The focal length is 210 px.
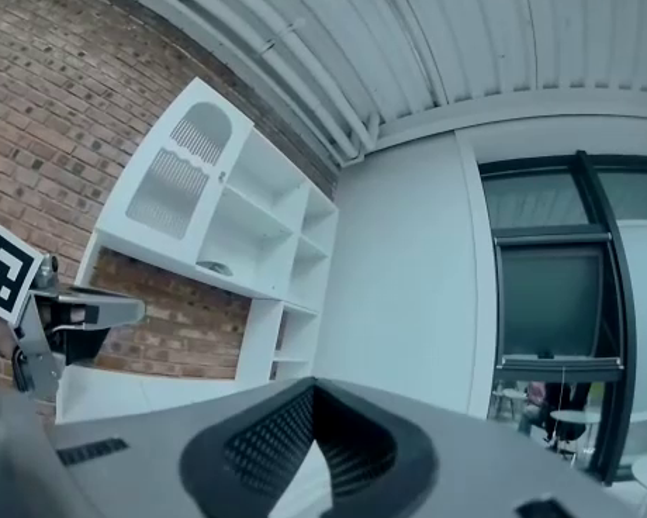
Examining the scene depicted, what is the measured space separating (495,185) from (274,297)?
1.772m

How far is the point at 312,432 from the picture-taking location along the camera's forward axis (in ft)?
0.306

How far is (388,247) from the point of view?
1.301m

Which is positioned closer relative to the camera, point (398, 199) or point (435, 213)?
point (435, 213)

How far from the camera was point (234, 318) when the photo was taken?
0.992m

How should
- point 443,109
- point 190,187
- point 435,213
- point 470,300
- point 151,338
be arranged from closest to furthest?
1. point 190,187
2. point 151,338
3. point 470,300
4. point 435,213
5. point 443,109

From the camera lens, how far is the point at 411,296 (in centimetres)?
110.9

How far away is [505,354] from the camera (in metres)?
0.933

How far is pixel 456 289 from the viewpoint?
0.994 meters

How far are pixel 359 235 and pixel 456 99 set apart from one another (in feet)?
4.255

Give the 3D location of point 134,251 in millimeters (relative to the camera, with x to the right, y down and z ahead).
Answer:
(-583, -35, 531)

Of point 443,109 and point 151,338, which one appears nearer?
point 151,338

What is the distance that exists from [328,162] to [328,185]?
20.7 centimetres

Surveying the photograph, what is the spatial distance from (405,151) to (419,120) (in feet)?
0.880

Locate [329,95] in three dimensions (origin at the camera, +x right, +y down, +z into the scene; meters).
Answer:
(0.038, -0.988, 1.124)

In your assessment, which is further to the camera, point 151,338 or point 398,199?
point 398,199

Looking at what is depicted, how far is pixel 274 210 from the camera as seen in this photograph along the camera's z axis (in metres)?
1.112

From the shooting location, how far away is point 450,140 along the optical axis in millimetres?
1342

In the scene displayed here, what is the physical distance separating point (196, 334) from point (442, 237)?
1372mm

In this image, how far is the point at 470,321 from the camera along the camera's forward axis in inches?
35.34

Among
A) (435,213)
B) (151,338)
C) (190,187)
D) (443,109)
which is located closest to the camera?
(190,187)

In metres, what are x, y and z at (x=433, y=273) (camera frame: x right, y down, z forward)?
(0.607, 0.074, 1.090)

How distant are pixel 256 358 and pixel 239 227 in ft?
1.999
